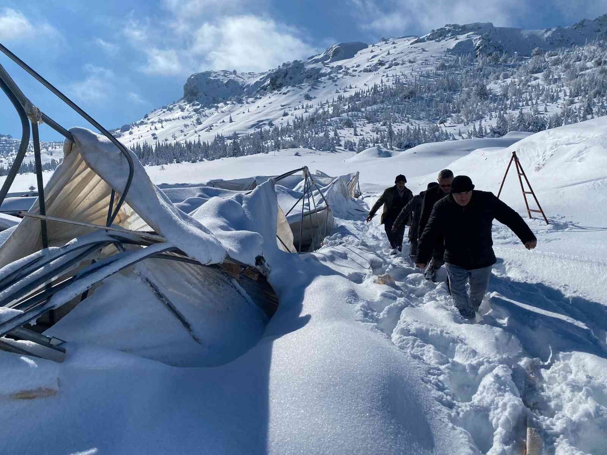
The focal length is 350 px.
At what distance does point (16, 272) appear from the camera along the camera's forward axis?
201 cm

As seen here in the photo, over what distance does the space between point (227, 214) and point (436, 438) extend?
3.48m

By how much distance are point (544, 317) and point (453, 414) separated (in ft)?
6.07

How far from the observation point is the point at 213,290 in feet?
11.0

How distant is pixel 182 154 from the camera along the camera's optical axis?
204ft

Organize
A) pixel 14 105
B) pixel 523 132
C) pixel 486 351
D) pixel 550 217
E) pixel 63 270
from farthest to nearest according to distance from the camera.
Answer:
pixel 523 132
pixel 550 217
pixel 486 351
pixel 63 270
pixel 14 105

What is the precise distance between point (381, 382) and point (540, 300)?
8.62 ft

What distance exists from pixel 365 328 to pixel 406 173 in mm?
30817

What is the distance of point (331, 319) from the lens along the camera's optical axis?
9.71ft

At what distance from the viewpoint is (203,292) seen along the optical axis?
10.5ft

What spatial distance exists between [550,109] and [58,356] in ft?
296

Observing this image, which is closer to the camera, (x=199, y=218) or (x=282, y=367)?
(x=282, y=367)

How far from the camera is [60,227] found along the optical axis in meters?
2.86

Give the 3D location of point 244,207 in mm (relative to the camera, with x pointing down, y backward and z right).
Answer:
(-281, -4988, -832)

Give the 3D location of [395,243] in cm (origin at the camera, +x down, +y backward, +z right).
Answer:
(29, -614, 160)

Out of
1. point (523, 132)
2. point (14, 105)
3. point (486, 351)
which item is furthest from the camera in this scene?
point (523, 132)

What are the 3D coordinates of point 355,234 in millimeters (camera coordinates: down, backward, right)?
(169, -8531, 1258)

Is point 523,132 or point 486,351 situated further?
point 523,132

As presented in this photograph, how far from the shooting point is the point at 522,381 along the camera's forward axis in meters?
2.42

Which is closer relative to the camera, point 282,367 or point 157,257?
point 282,367

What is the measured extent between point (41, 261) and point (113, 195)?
0.66m

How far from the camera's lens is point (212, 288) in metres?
3.35

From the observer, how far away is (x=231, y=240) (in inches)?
147
